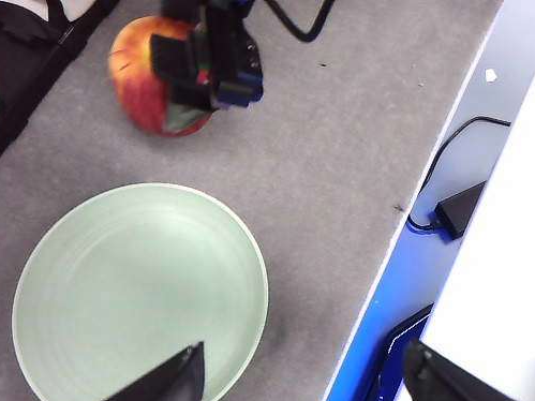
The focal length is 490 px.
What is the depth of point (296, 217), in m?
0.421
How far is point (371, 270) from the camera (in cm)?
40.3
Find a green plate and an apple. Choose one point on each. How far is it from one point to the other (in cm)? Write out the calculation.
Green plate: at (138, 295), depth ≈ 40.4 cm
Apple: at (149, 80), depth ≈ 37.9 cm
Offset across the image ≈ 16.9 cm
Depth offset = 40.4 - 37.9 = 2.5 cm
Straight-line distance = sqrt(offset across the image^2 + depth offset^2) = sqrt(16.9^2 + 2.5^2) = 17.1 cm
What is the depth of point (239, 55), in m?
0.322
